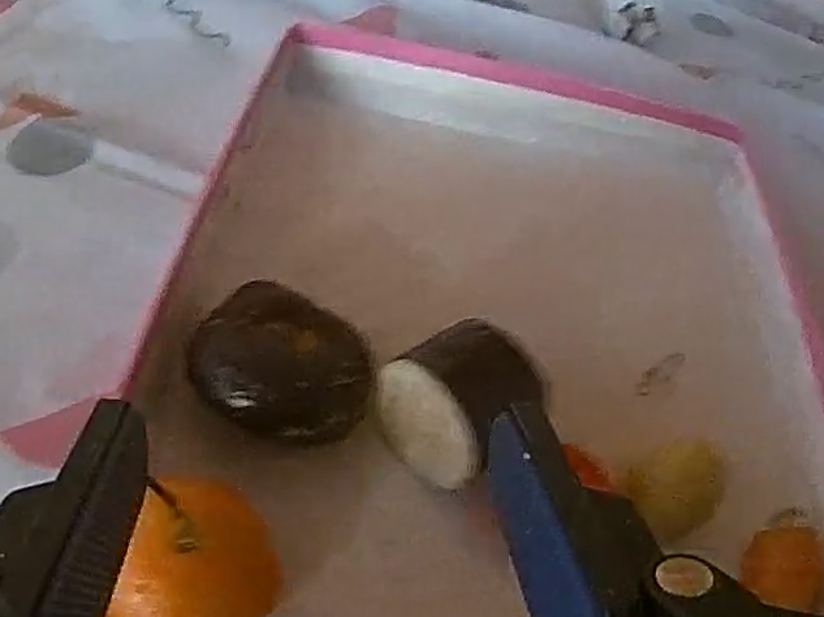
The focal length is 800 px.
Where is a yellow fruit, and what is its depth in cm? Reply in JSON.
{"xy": [677, 484], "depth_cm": 17.6}
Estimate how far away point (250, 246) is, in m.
0.25
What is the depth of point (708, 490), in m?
0.18
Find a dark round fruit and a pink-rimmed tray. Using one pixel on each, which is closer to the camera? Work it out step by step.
Dark round fruit: pixel (280, 361), depth ≈ 18.5 cm
Pink-rimmed tray: pixel (669, 254), depth ≈ 26.9 cm
Depths: 18.5 < 26.9
Answer: dark round fruit
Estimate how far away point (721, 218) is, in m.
0.28
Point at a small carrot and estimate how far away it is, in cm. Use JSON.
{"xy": [785, 562], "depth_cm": 16.2}
